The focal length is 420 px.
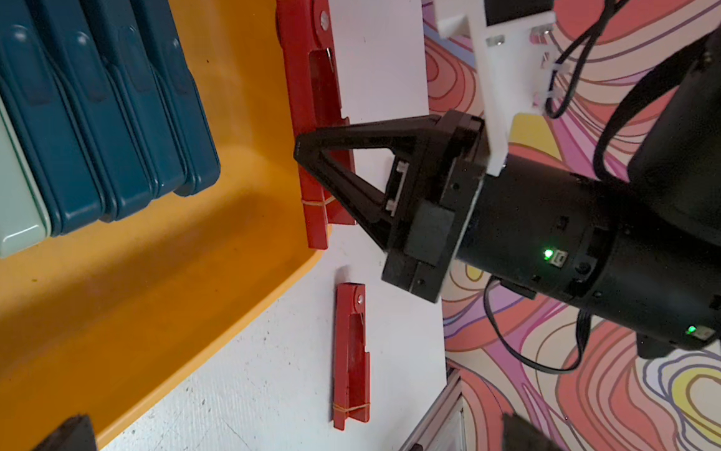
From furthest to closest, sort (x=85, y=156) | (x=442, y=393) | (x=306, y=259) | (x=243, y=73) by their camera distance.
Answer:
(x=442, y=393), (x=243, y=73), (x=306, y=259), (x=85, y=156)

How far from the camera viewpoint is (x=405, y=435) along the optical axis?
2.035 ft

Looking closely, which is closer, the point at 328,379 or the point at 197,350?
the point at 197,350

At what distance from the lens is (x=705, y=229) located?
6.95 inches

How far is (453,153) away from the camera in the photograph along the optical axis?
8.14 inches

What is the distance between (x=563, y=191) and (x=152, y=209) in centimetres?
23.6

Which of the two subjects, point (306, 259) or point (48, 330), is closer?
point (48, 330)

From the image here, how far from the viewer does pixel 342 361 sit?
0.452m

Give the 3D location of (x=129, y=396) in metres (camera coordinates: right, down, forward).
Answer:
(-0.112, 0.077, 0.190)

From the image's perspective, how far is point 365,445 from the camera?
0.520 meters

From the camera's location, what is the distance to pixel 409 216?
0.206m

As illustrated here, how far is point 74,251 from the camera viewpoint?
8.60 inches

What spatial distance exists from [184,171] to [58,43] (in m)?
0.093

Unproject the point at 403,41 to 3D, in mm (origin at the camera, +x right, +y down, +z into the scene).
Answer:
(58, -250, 612)

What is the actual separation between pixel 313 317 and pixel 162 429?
0.588 ft

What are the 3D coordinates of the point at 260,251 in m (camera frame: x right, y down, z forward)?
(-0.079, 0.018, 0.317)

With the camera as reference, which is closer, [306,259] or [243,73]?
[306,259]

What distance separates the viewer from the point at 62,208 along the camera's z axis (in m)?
0.182

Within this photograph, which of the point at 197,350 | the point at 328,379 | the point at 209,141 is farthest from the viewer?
the point at 328,379

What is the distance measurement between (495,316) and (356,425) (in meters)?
0.355

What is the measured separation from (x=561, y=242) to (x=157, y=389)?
0.652 feet

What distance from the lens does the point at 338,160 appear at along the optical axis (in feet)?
0.834

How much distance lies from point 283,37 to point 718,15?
603 millimetres
